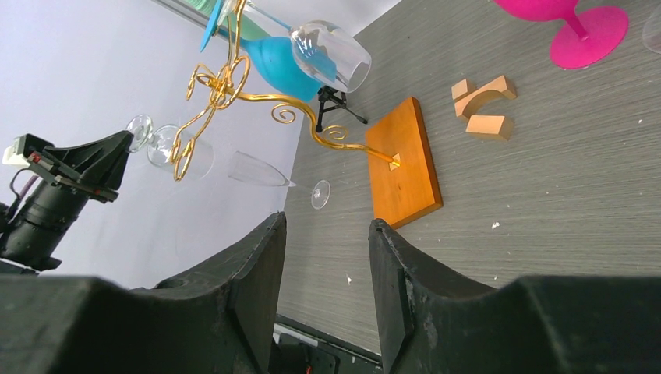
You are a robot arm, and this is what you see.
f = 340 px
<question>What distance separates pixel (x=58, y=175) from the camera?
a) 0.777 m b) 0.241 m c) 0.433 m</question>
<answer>c</answer>
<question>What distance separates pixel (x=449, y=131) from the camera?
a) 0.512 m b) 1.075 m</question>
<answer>a</answer>
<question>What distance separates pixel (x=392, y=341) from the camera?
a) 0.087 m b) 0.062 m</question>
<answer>a</answer>
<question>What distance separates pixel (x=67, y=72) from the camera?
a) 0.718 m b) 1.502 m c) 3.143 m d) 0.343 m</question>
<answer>a</answer>
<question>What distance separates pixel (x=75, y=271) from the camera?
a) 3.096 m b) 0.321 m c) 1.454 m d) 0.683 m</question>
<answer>d</answer>
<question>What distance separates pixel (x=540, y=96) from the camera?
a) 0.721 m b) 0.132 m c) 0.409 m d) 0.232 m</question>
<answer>c</answer>
